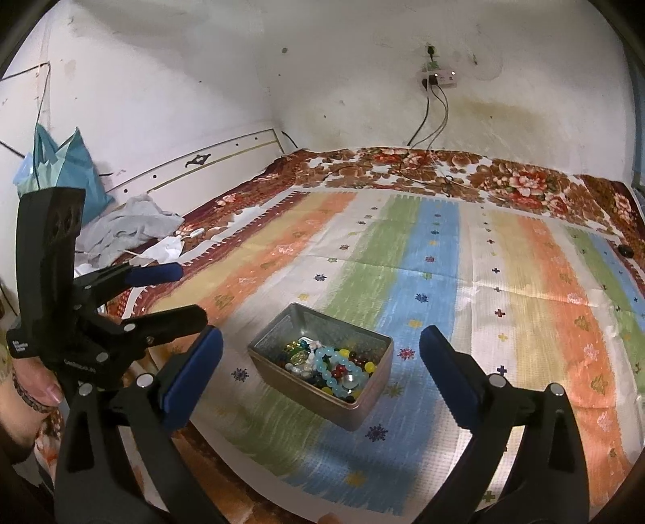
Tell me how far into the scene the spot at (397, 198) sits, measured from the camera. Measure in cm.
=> 75.0
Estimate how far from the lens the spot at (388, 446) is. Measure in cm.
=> 19.6
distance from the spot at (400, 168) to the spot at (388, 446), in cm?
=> 102.7
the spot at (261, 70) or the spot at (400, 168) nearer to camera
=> spot at (400, 168)
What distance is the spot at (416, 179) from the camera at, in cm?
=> 89.3
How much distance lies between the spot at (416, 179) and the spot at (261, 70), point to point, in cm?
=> 118.8
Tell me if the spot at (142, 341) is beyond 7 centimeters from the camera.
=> yes
